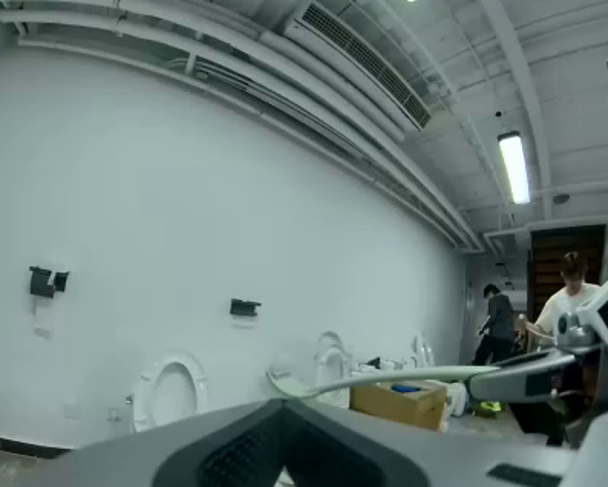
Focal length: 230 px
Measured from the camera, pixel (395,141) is 208.7 cm away.
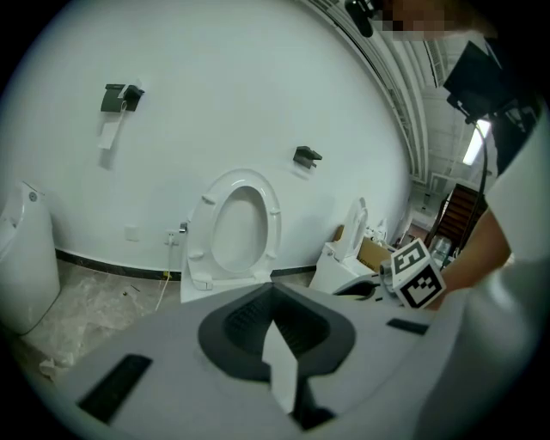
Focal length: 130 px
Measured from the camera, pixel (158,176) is 51.8 cm away.
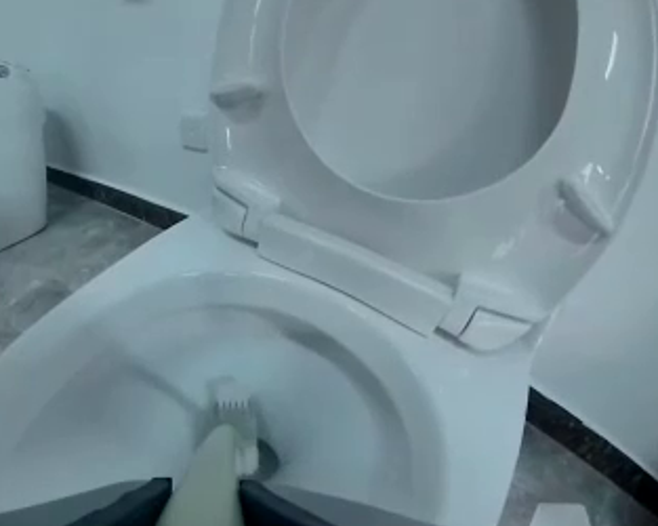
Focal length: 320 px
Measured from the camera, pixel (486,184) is 27.4 cm away.
